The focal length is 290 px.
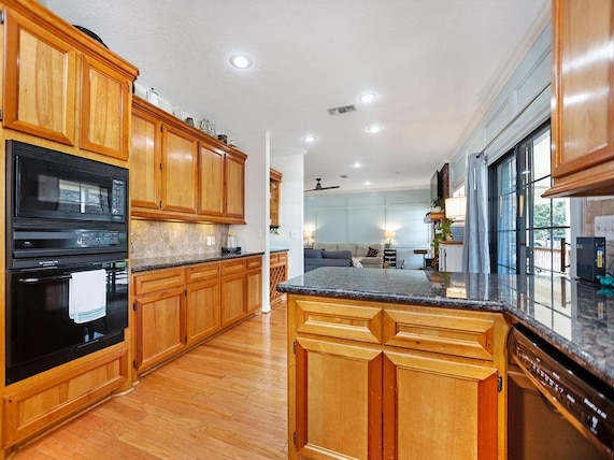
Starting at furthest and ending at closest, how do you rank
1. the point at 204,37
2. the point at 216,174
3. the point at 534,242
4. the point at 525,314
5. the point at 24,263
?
the point at 216,174 > the point at 534,242 > the point at 204,37 > the point at 24,263 > the point at 525,314

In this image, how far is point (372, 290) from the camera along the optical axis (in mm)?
1270

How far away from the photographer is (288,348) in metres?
1.40

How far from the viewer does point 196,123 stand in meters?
3.45

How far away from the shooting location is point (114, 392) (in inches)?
77.2

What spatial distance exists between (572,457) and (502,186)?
2945mm

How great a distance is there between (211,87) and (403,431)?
2983 mm

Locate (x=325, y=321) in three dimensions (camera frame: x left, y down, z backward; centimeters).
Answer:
(-8, 42, -132)

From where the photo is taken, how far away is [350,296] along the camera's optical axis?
4.14 ft

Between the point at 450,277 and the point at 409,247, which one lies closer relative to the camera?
the point at 450,277

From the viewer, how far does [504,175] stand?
3.14 metres

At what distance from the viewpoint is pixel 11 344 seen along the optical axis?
4.44ft

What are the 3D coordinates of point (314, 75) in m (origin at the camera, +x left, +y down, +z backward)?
(-0.06, -1.37, -2.57)

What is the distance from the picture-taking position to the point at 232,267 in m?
3.36

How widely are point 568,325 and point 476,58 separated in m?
2.33

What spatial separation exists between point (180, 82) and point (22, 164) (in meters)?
1.63

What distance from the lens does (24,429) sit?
4.61 feet

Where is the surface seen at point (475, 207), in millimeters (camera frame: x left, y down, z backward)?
(-1880, -247, -3340)

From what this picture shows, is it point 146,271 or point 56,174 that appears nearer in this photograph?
point 56,174

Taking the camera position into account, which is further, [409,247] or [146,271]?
[409,247]

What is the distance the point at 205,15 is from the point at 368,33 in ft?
3.61

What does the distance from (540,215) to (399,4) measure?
6.15 ft

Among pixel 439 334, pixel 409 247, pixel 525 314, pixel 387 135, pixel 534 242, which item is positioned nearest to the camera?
pixel 525 314
